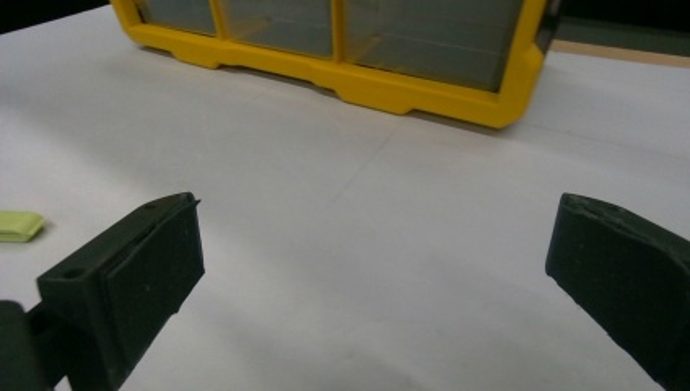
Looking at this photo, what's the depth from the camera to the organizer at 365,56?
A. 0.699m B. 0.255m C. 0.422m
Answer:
B
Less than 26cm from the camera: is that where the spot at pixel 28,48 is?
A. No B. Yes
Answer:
A
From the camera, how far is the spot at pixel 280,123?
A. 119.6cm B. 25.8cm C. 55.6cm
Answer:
B
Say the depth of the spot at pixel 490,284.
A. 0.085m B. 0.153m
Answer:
B
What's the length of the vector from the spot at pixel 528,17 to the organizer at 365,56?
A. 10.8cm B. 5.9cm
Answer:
A
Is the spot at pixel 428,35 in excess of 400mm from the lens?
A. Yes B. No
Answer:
B
